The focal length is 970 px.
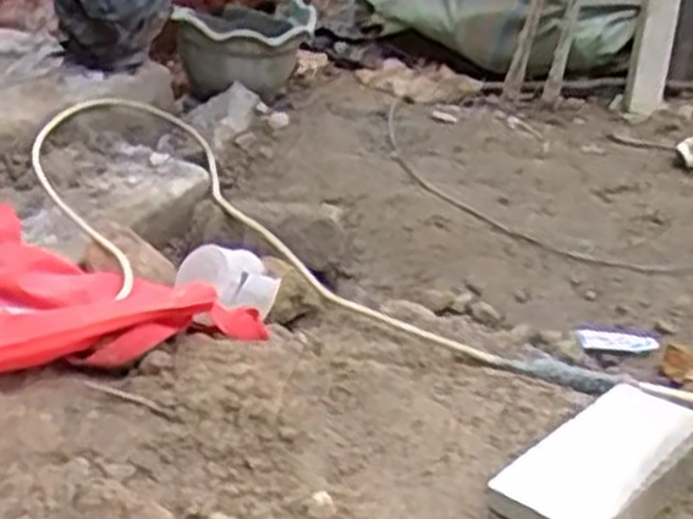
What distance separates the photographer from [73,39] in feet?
4.817

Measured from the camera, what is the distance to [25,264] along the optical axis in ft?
3.393

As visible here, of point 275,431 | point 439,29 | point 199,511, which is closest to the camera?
point 199,511

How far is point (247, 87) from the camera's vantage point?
159.6cm

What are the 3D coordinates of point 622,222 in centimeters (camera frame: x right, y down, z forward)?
(40.8, -5.5, 144.4)

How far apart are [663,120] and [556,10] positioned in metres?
0.274

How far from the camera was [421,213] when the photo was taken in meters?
1.374

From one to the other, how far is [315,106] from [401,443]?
882 millimetres

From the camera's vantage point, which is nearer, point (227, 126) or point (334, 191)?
point (334, 191)

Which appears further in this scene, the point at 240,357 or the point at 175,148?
the point at 175,148

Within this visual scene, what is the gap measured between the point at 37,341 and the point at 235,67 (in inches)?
32.03

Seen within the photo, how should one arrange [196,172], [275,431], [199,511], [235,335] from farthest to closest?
[196,172]
[235,335]
[275,431]
[199,511]

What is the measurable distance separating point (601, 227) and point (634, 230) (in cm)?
5.0

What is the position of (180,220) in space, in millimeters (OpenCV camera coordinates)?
(-223, -52, 1289)

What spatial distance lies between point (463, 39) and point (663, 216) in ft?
2.101

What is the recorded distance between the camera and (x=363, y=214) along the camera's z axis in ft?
4.534

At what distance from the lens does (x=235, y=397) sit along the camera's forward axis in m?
0.903

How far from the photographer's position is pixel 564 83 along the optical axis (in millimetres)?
1789

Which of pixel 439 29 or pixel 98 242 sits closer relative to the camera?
pixel 98 242

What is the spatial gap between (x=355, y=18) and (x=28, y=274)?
1.265 metres

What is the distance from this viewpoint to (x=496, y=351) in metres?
1.094

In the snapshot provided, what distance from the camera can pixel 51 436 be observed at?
0.857 m

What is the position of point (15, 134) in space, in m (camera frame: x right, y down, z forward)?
(-0.448, -0.169, 1.291)
